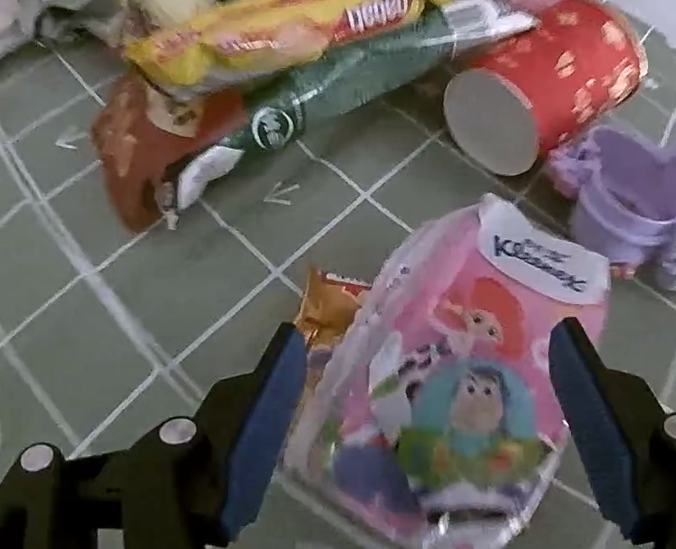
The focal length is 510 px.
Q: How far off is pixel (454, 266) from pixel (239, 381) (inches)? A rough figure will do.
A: 3 inches
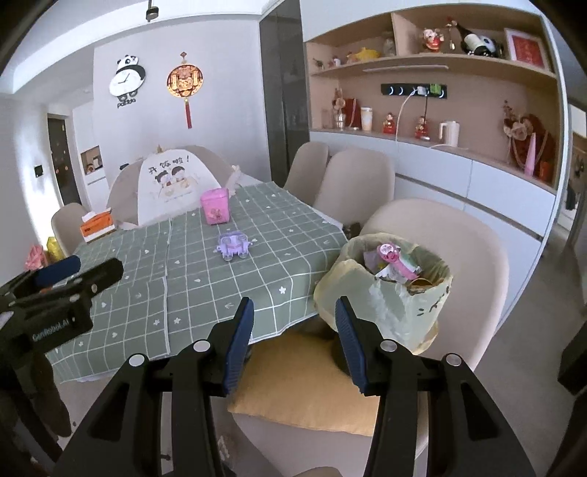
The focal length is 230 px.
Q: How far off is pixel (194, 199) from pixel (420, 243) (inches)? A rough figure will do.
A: 30 inches
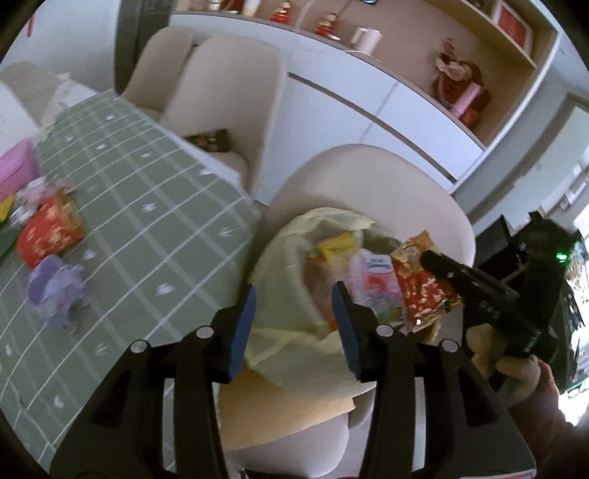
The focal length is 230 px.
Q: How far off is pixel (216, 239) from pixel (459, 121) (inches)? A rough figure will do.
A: 35 inches
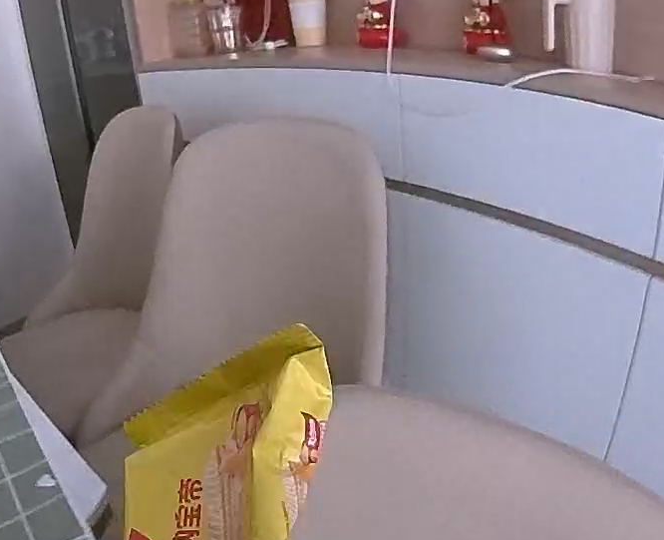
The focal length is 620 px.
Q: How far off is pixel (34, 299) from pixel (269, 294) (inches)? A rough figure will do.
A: 68 inches
